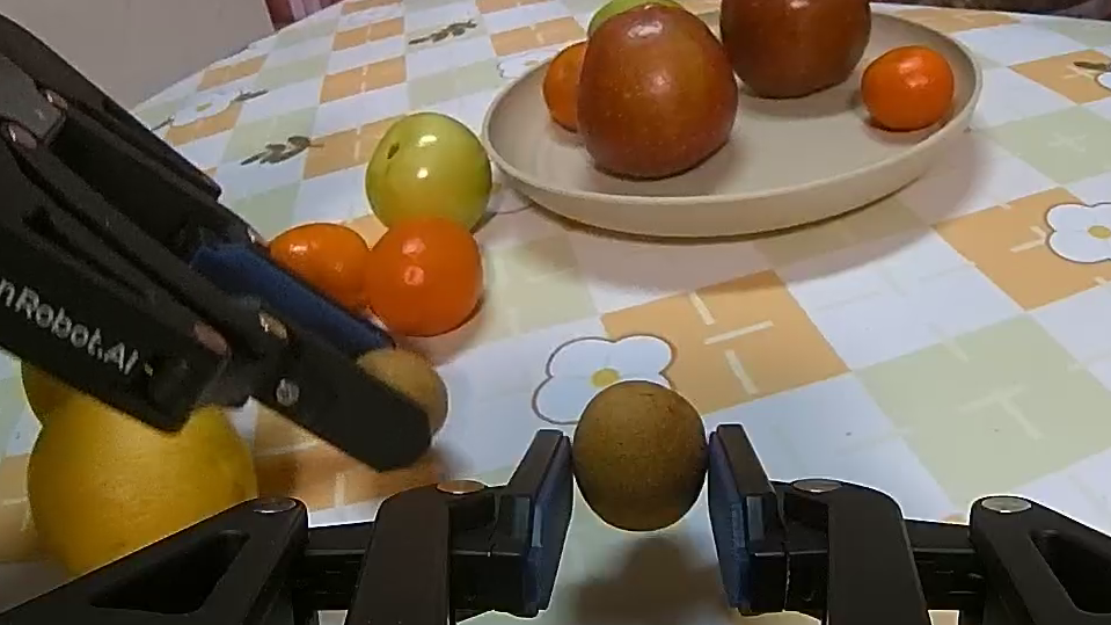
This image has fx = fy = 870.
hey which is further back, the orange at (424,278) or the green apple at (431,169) The green apple
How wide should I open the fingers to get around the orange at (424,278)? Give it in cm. ~3.6 centimeters
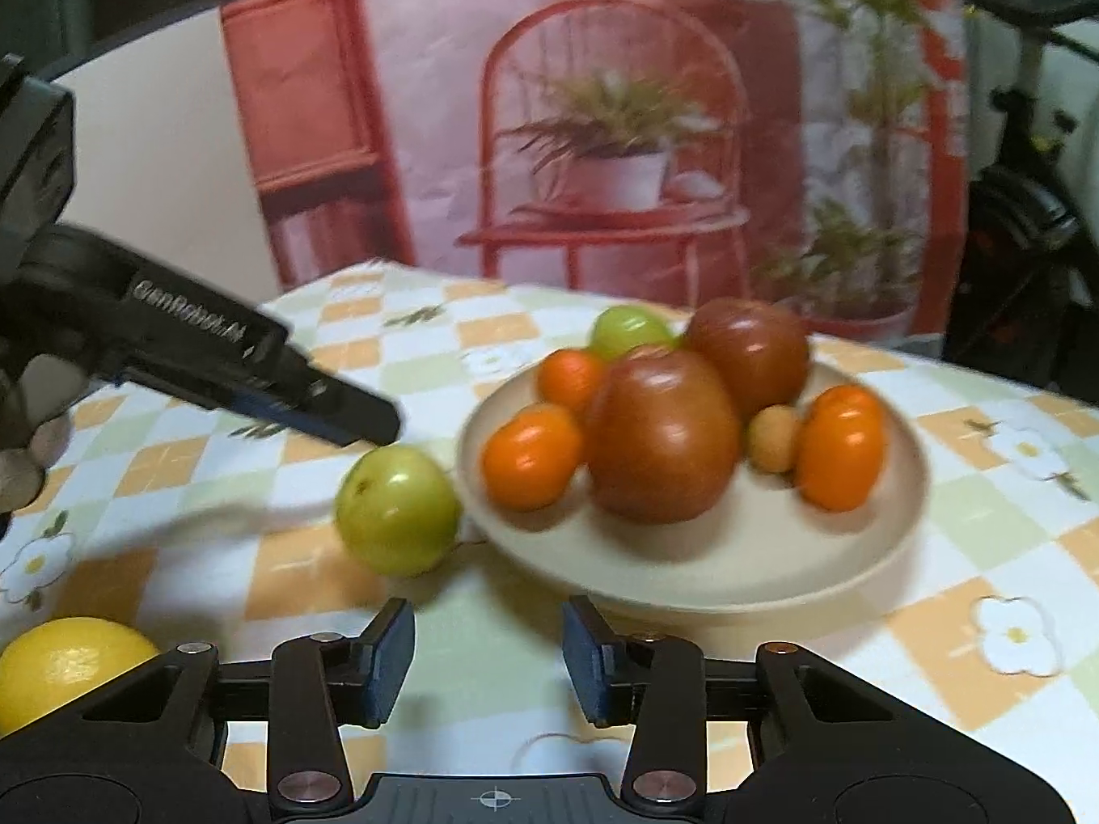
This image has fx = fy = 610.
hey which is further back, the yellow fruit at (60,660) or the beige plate The beige plate
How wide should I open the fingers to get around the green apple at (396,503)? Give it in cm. ~4.5 centimeters
